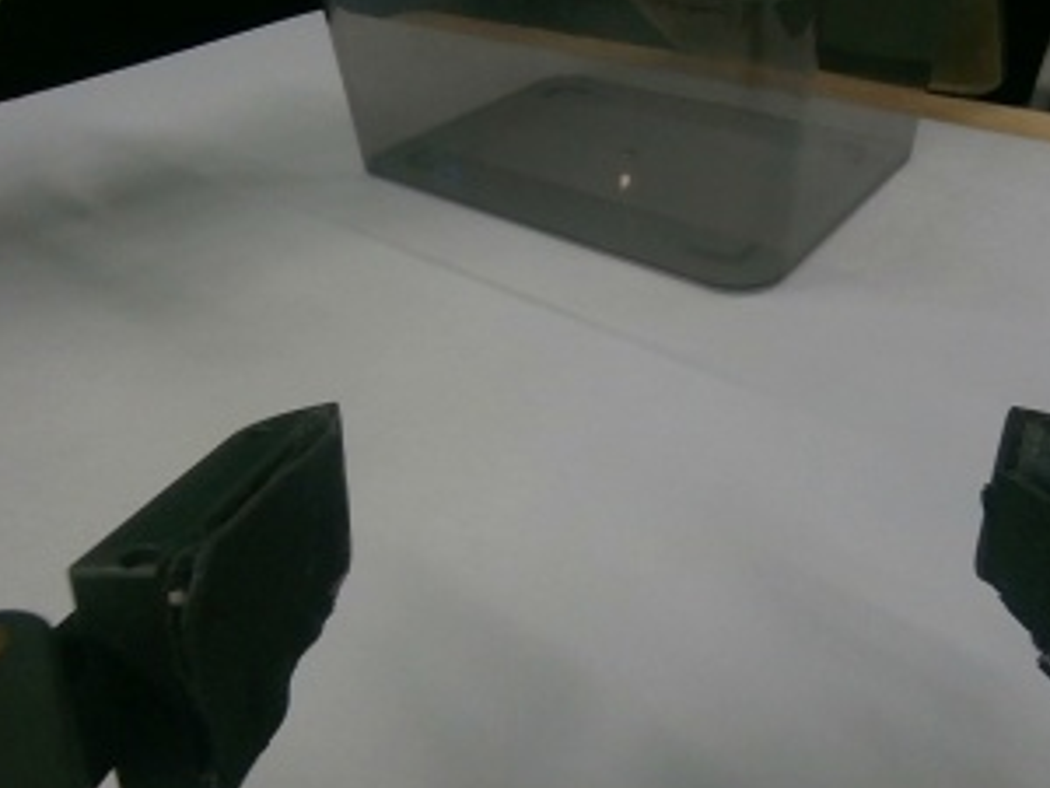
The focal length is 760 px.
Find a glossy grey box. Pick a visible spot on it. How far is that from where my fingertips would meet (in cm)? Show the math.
Where the fingertips would meet: at (647, 449), depth ≈ 11.2 cm
Glossy grey box: at (607, 113), depth ≈ 26.4 cm
Ahead = object depth - fingertip depth = 26.4 - 11.2 = 15.2 cm
Right of the fingertips ≈ -0.2 cm
Down from the fingertips ≈ -10.8 cm
Distance = sqrt(ahead^2 + right^2 + down^2) = sqrt(15.2^2 + (-0.2)^2 + (-10.8)^2) = 18.6 cm
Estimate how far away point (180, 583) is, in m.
0.061
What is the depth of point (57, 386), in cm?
25.5
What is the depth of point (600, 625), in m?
0.176
